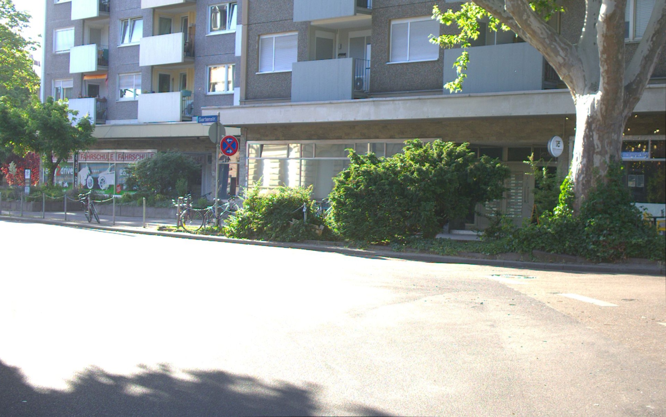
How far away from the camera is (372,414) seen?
8088mm

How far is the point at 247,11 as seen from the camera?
5334cm

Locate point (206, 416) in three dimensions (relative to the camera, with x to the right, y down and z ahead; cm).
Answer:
(-82, 140, 787)

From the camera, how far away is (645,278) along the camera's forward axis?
20479mm

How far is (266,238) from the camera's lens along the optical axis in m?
31.2

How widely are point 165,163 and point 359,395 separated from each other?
132 ft

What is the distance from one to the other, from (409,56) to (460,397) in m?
30.3

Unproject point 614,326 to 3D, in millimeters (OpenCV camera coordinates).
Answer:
(3152, 1343, 13227)

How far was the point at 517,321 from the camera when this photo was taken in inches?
524

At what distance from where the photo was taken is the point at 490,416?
8.11m

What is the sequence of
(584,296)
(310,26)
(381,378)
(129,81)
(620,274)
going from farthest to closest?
(129,81) > (310,26) > (620,274) > (584,296) > (381,378)

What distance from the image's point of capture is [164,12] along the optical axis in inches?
2303

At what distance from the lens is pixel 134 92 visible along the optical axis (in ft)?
201

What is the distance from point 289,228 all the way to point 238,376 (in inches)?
821

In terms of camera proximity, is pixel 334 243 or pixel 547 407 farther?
pixel 334 243

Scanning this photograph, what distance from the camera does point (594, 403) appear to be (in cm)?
871

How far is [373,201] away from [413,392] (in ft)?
61.7

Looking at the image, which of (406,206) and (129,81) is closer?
(406,206)

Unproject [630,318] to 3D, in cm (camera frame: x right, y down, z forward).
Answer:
(352, 133, 1395)

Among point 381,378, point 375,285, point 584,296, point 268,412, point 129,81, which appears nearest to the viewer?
point 268,412

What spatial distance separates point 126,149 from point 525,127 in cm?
3053

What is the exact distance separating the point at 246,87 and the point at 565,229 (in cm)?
3171
